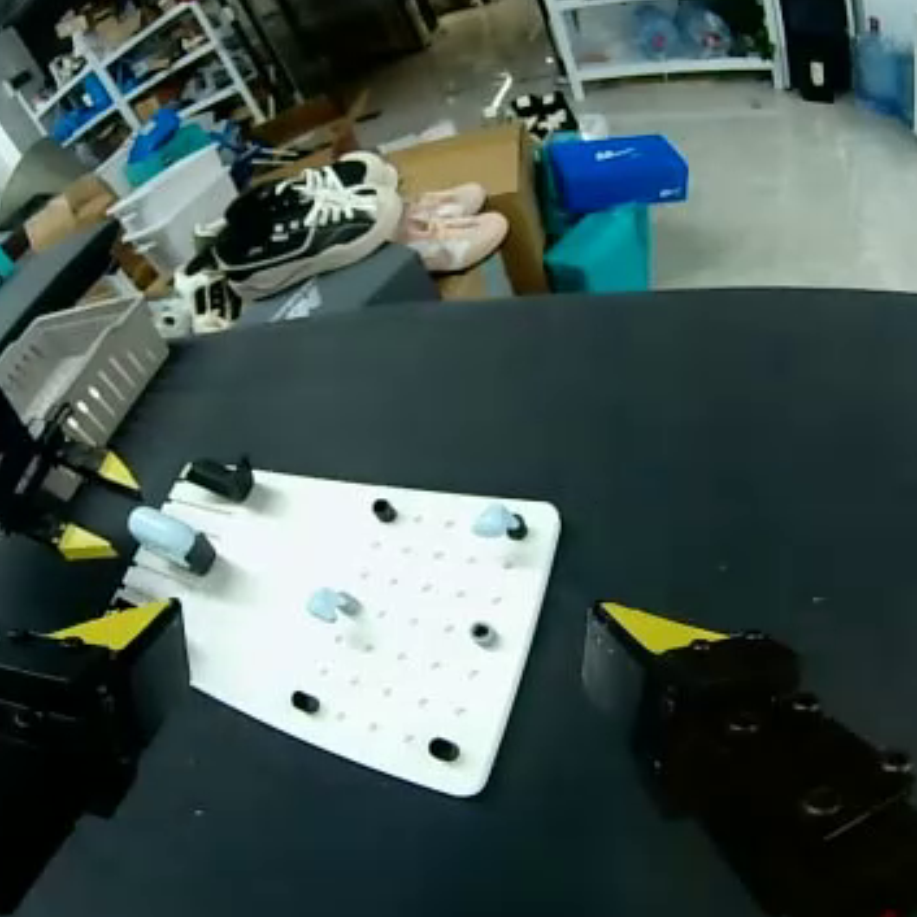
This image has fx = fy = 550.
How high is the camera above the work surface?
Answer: 26.5 cm
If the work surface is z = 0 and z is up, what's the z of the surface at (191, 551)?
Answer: 3.9 cm
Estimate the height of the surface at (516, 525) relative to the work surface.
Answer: 1.8 cm
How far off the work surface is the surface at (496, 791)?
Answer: 0.0 cm
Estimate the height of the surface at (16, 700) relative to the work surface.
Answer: 22.2 cm
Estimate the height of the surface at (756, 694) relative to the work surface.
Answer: 18.0 cm
